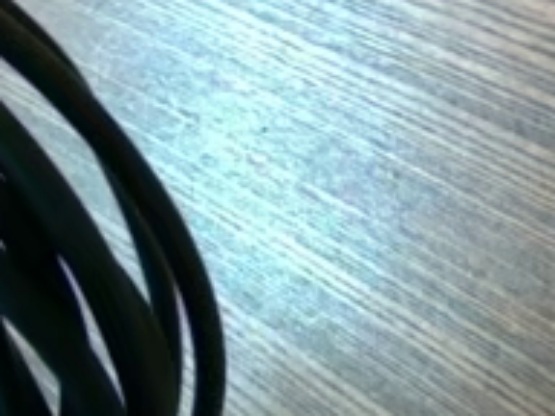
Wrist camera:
Q: Measure the straight-line distance from the point at (102, 223) to the point at (437, 166). I need it in centimeters. Number only.
A: 8.8
Q: I'd like to know which is nearer the camera: the point at (47, 24) or the point at (469, 368).
A: point at (469, 368)
Q: What's the z-distance of the point at (102, 223) from the camera? I need it in centimeters. Number only.
A: 24.5
